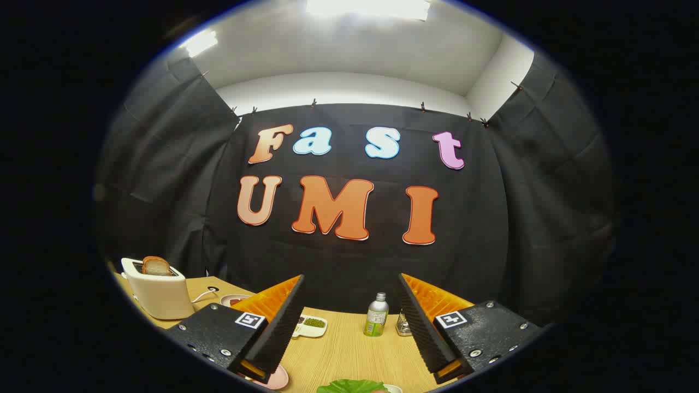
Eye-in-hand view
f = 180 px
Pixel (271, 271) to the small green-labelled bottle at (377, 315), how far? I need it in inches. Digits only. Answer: 25.1
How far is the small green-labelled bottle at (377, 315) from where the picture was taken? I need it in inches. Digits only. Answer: 16.1
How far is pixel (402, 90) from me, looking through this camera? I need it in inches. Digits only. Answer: 67.7
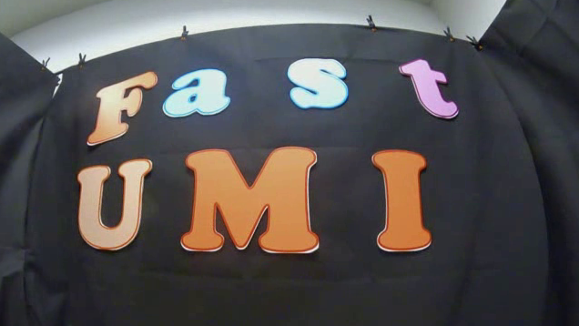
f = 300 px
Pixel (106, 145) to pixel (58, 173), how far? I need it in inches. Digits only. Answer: 10.6
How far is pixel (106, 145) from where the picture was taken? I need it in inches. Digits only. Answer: 38.4
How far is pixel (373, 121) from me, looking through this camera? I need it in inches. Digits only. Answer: 36.9
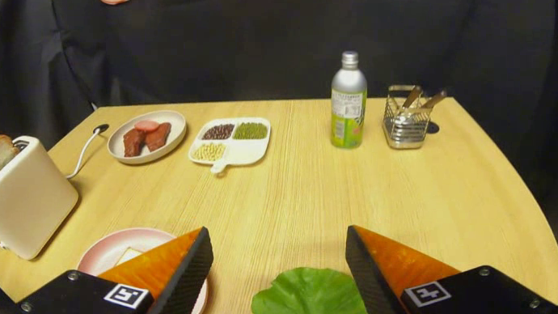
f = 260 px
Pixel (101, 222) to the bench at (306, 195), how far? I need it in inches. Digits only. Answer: 14.0
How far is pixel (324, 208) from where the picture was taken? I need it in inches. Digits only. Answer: 14.9
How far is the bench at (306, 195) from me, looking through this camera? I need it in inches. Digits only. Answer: 15.8
